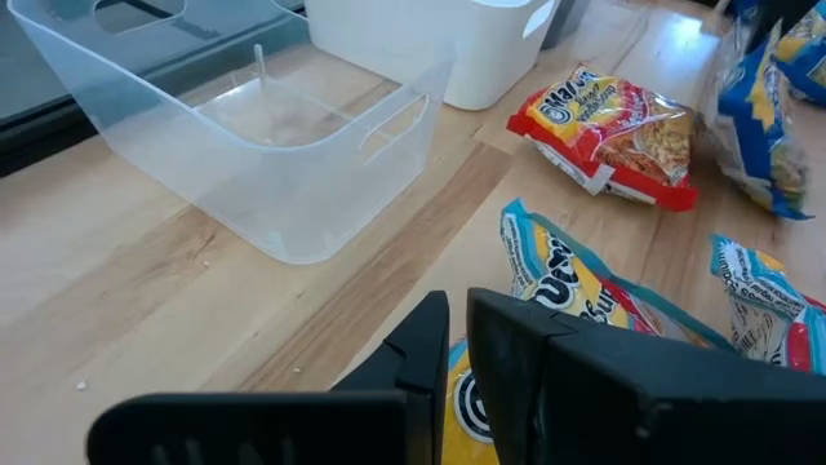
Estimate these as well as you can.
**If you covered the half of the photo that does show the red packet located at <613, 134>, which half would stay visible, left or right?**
left

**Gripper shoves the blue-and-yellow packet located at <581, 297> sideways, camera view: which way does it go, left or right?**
right

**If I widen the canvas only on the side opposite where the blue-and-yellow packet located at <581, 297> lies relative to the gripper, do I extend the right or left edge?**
left

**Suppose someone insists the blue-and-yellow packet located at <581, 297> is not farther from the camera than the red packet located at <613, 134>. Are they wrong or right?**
right

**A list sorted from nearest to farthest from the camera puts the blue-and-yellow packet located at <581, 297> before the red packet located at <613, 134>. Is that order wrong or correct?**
correct

